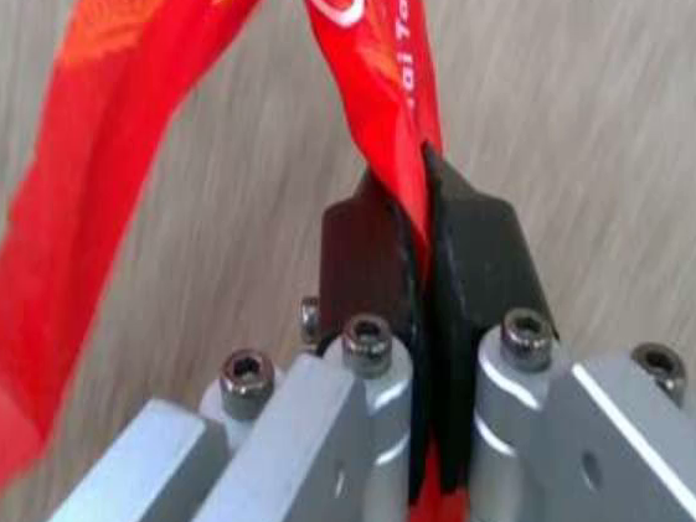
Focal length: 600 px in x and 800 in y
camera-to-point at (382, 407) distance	0.090 m.
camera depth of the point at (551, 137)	0.234 m.
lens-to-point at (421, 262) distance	0.119 m.
